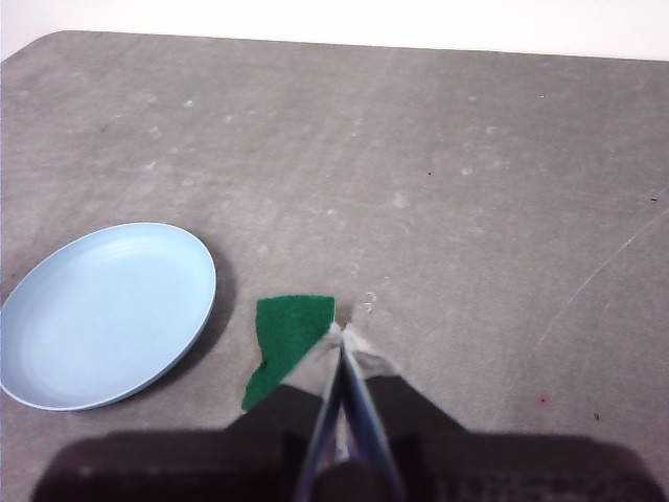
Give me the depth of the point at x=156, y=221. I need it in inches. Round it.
approx. 21 inches

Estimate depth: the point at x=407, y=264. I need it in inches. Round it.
approx. 18 inches

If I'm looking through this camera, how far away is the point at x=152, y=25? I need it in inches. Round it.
approx. 34 inches

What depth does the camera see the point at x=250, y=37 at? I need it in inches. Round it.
approx. 32 inches

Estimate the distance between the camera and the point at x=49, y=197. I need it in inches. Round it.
approx. 23 inches

